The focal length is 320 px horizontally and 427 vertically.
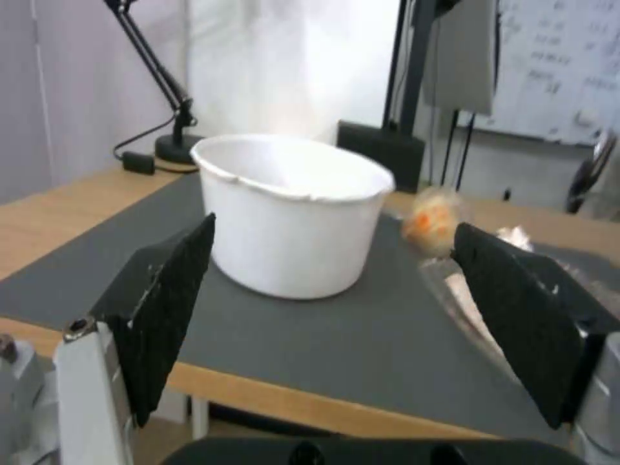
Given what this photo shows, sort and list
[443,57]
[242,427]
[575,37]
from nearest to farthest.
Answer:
[242,427], [443,57], [575,37]

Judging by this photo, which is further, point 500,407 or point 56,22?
point 56,22

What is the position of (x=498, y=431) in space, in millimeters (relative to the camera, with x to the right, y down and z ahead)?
(137, 107, 224)

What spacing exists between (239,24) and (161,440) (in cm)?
99.7

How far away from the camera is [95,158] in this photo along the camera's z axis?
2.948 ft

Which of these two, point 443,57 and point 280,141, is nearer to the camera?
point 280,141

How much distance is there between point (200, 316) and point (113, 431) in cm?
23.4

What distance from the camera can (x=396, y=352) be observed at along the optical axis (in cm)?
27.7

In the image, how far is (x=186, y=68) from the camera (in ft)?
2.776

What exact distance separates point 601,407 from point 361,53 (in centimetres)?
80.6

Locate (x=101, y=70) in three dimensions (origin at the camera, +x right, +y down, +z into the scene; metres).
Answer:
(-0.563, -0.330, 0.835)

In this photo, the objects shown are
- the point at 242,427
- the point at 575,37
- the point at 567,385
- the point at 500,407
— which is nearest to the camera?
the point at 567,385

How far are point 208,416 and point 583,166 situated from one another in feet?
8.246

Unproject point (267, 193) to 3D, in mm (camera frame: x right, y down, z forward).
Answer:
(-35, -25, 264)

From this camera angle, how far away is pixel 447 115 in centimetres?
269.3

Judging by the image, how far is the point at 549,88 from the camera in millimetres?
2531

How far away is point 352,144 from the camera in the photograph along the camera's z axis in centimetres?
71.4

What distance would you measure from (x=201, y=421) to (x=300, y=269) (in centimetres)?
91.4

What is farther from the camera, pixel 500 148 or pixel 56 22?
pixel 500 148

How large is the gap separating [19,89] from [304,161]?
82.5cm

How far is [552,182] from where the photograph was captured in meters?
2.839

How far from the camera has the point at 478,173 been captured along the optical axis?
9.491 ft

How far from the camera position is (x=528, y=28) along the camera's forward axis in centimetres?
243.5
